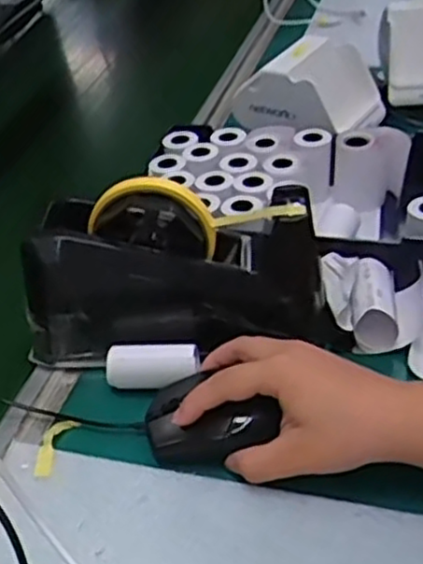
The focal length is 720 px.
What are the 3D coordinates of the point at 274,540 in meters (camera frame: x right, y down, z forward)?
(0.035, 0.141, 0.387)

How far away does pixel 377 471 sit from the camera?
402mm

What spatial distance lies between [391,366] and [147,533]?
207 mm

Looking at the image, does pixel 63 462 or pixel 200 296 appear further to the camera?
pixel 200 296

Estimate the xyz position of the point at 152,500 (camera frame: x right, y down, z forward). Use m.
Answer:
(-0.035, 0.129, 0.416)

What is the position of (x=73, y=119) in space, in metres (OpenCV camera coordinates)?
(-0.294, -0.344, 1.541)

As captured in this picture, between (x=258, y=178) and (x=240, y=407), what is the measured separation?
22.6 cm

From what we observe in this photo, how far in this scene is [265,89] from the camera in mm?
693

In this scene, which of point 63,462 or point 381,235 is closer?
point 63,462

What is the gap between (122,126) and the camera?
165.7 centimetres

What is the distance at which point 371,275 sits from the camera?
0.51m

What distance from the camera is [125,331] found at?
50.2cm

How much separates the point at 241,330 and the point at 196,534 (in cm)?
15.0

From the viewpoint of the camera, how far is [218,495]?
0.41 metres

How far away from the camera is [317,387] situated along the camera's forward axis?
0.40 m

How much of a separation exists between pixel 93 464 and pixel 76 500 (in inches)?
1.04

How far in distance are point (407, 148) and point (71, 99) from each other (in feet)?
3.42

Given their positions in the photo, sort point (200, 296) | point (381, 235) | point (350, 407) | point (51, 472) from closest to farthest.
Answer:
1. point (350, 407)
2. point (51, 472)
3. point (200, 296)
4. point (381, 235)

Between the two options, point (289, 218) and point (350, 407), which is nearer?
point (350, 407)

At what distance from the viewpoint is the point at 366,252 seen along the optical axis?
52.3 centimetres

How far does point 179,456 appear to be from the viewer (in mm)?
435

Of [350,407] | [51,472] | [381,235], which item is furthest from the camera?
[381,235]

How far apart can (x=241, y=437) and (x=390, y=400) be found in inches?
3.48
